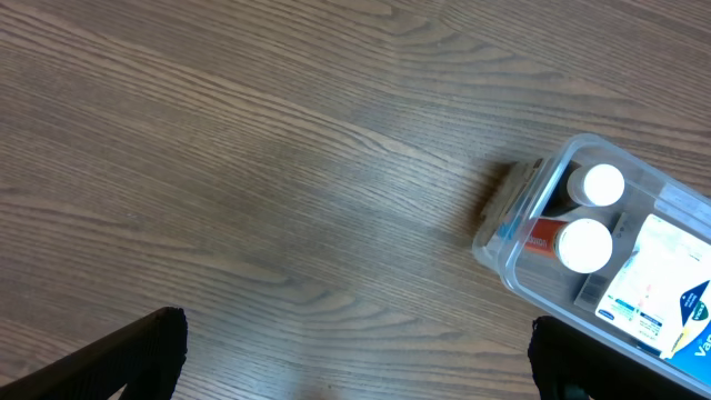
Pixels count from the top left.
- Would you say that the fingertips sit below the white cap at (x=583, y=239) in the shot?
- yes
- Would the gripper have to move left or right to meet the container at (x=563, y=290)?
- right
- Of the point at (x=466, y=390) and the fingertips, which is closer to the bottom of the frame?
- the point at (x=466, y=390)
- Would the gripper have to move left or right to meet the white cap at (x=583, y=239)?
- right
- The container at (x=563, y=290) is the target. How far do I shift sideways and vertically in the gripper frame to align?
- 0.213 m to the right, 0.173 m down
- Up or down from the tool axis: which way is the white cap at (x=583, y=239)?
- down
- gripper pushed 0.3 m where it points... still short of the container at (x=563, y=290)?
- no
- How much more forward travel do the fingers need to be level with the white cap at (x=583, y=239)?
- approximately 0.119 m
